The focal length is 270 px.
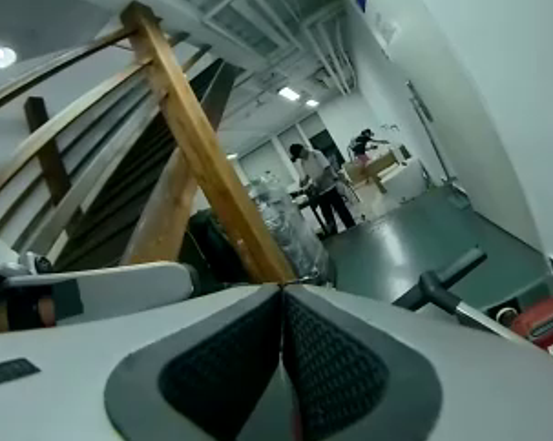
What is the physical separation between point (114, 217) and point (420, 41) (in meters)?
1.91

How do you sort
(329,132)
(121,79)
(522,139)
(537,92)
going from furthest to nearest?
(329,132)
(121,79)
(522,139)
(537,92)

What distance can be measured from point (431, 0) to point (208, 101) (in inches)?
63.00

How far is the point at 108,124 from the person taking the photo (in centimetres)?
252.7

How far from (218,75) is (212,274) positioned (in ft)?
5.58

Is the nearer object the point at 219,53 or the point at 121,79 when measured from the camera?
the point at 121,79

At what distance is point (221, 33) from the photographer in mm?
2008

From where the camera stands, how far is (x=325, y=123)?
4907mm

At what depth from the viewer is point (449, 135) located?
1538 mm

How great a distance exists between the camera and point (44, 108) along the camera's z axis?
6.156 feet

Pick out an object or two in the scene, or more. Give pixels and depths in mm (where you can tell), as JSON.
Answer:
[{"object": "nozzle", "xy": [453, 272], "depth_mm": 540}, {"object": "red canister", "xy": [552, 327]}]

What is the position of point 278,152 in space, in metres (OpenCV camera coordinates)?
(0.030, -1.231, 4.890)

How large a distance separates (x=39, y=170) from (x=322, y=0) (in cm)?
314.2

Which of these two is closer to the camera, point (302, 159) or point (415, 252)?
point (415, 252)

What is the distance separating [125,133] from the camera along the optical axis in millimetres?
965

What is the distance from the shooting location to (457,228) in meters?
1.95

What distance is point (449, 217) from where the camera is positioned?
2181 mm

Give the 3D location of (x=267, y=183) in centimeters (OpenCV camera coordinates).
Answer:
(-7.2, -28.5, 212.6)
